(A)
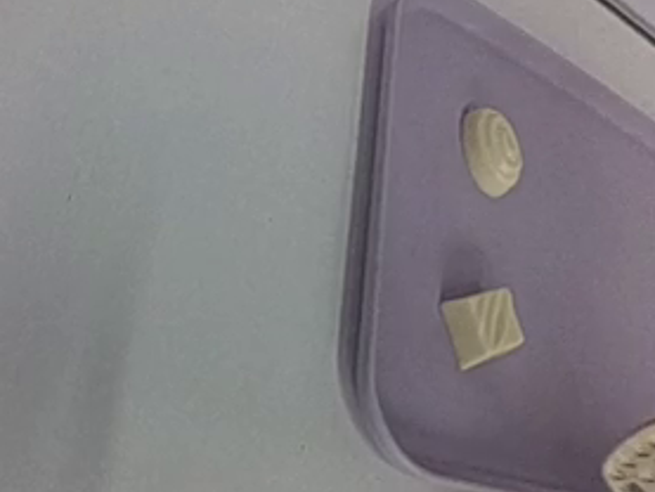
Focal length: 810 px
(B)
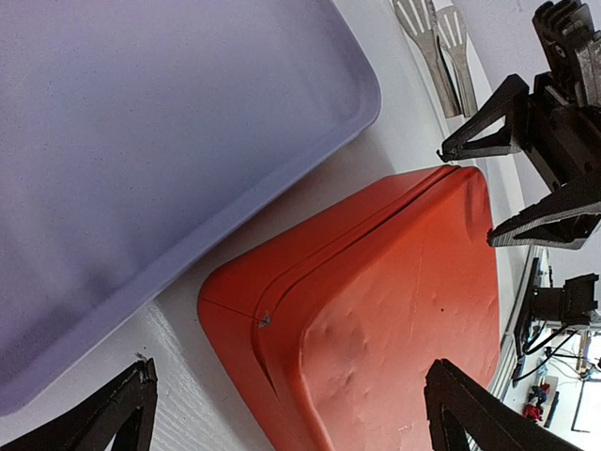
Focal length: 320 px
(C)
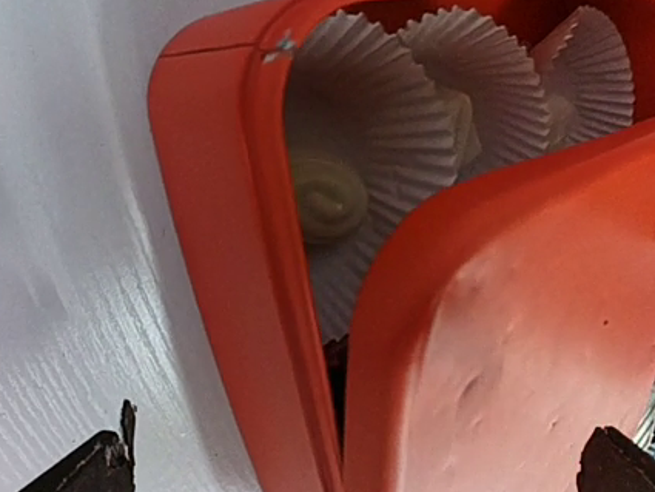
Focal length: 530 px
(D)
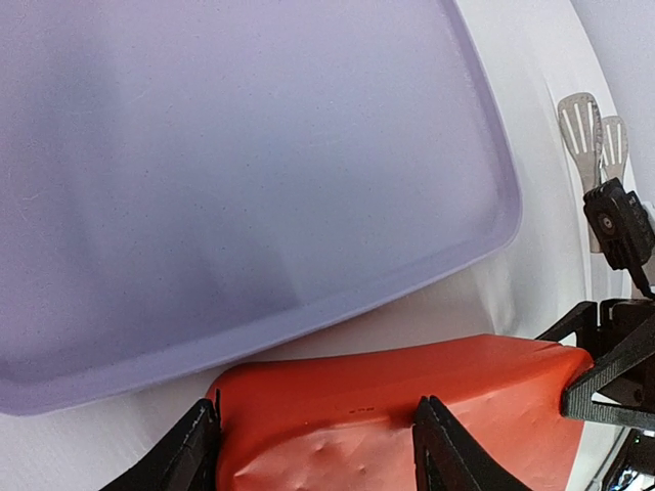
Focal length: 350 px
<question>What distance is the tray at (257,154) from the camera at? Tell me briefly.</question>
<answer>Roughly 0.125 m.</answer>
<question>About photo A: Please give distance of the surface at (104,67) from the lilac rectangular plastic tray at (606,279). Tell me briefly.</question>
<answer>0.249 m or so.</answer>
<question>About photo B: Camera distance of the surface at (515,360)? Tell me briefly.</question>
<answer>Looks like 0.418 m.</answer>
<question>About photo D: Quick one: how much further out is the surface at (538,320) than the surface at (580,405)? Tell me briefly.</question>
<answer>It's 0.078 m deeper.</answer>
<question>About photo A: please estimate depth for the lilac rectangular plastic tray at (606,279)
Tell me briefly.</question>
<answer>Estimated at 0.372 m.</answer>
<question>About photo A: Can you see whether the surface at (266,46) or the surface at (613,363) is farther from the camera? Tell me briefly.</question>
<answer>The surface at (613,363) is more distant.</answer>
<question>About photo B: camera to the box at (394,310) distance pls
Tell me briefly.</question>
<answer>0.123 m from the camera.</answer>
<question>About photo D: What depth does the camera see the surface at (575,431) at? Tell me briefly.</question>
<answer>The depth is 0.134 m.</answer>
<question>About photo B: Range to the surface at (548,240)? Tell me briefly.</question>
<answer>I'd say 0.158 m.</answer>
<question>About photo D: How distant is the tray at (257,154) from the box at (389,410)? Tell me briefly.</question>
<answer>They're about 0.097 m apart.</answer>
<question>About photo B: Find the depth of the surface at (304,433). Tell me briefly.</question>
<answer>Maybe 0.102 m.</answer>
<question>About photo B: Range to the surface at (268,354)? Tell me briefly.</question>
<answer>The depth is 0.099 m.</answer>
